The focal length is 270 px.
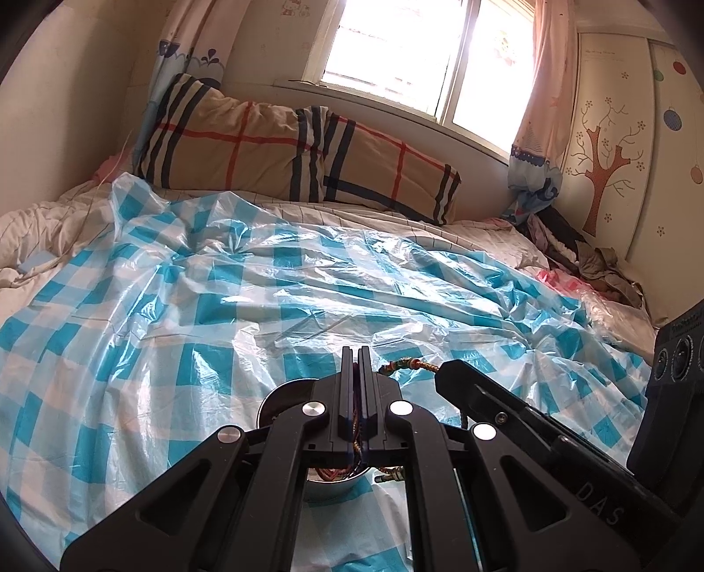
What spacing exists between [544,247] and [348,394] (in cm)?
136.2

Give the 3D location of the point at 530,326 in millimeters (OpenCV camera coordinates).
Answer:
(389, 85, 484)

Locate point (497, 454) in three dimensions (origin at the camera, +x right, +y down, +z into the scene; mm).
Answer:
(40, 45, 55)

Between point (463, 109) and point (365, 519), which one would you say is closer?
point (365, 519)

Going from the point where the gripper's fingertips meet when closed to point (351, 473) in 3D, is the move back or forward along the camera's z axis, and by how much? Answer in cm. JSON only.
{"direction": "forward", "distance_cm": 2.9}

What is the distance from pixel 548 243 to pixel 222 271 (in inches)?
53.36

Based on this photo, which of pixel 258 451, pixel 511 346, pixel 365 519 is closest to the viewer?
pixel 258 451

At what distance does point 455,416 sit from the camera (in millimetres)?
241

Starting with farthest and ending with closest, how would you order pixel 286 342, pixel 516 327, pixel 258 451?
pixel 516 327, pixel 286 342, pixel 258 451

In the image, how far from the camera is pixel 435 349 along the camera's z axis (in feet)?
1.134

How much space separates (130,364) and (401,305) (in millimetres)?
401

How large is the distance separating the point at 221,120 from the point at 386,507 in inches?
37.50

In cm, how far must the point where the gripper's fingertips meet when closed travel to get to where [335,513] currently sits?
14.6

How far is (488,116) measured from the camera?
3.607 feet

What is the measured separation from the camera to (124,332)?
23.0 cm

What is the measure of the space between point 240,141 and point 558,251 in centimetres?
139.2

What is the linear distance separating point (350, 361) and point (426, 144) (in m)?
1.152

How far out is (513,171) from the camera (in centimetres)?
108.6

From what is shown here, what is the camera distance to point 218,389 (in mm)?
219

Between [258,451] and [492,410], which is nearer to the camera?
[258,451]

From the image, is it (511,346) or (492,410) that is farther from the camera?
(511,346)

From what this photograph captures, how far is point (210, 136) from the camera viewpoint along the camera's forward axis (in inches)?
25.66

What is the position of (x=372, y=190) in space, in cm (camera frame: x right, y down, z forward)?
(8.1, -33.3, 89.8)

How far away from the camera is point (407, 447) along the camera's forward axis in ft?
0.213

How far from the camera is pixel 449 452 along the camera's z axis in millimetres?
62

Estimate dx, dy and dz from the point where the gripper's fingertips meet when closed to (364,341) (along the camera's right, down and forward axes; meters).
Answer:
(0.018, 0.034, 0.207)

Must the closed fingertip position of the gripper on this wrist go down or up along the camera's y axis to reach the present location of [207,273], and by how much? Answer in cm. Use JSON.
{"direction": "up", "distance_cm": 5.7}
